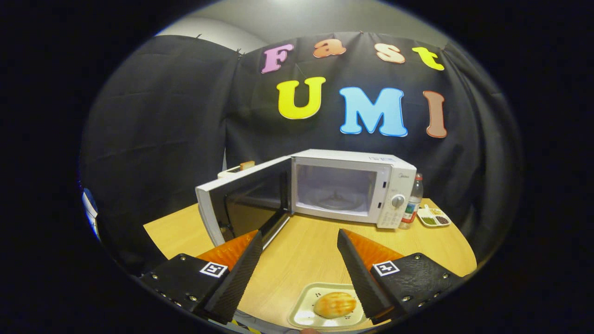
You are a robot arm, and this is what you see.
**Question:** what depth is the spot at pixel (294, 77) at
(Unit: millimetres) Roughly is fine.
**Answer:** 778

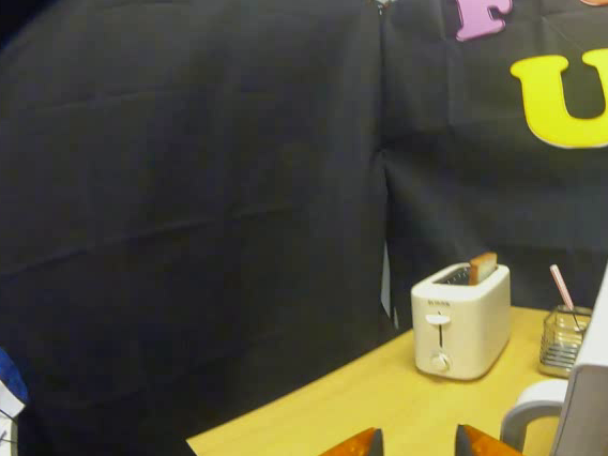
**Question:** what depth is the pale wooden table at (412, 398) at
(Unit: millimetres) Roughly is fine.
**Answer:** 420

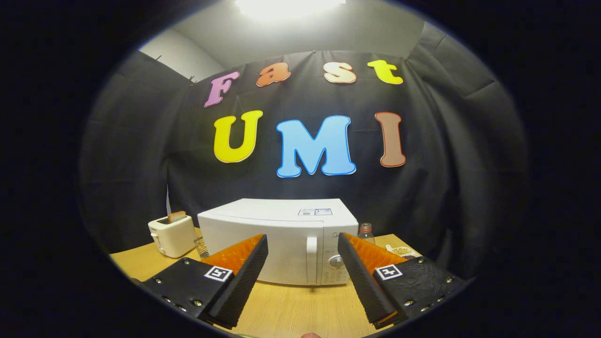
**Question:** what depth is the small bottle at (365, 233) at
(Unit: millimetres) Roughly is fine.
**Answer:** 304

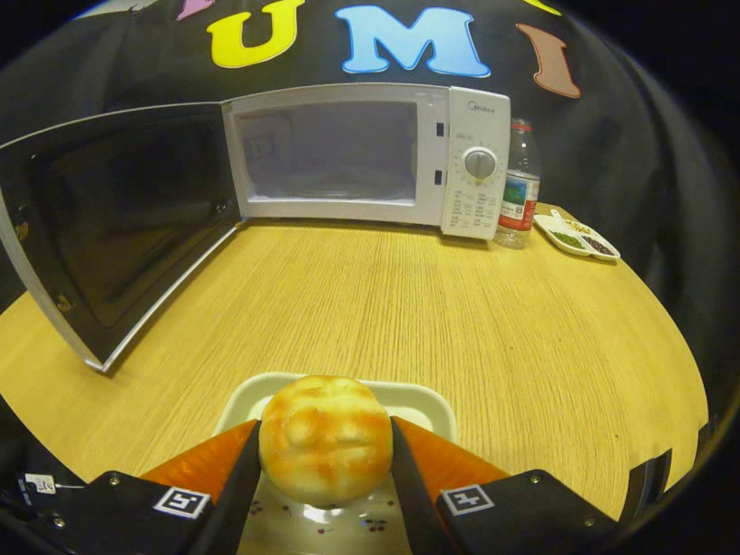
**Question:** what depth is the wooden table at (391, 306) at
(Unit: millimetres) Roughly is fine.
**Answer:** 292

